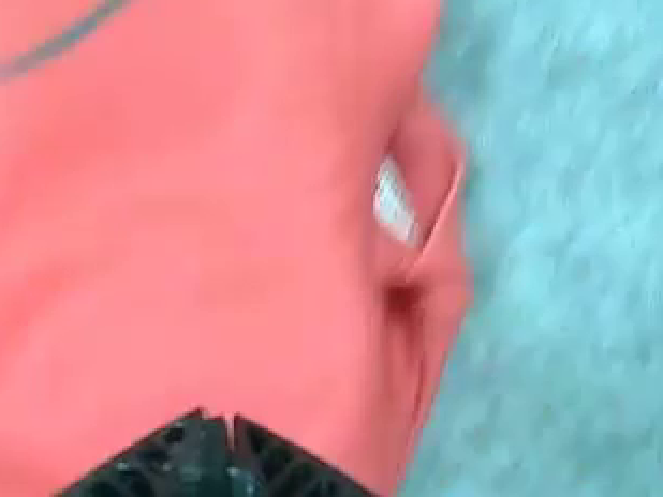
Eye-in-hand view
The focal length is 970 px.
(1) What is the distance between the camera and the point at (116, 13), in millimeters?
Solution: roughly 199 mm
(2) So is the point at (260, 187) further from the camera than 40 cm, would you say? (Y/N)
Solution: N
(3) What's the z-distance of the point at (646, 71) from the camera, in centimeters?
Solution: roughly 21.7 cm
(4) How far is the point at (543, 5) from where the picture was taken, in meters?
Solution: roughly 0.211 m
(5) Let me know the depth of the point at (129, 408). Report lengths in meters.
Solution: roughly 0.205 m
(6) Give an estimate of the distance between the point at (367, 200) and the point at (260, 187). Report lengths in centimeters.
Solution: roughly 2.3 cm
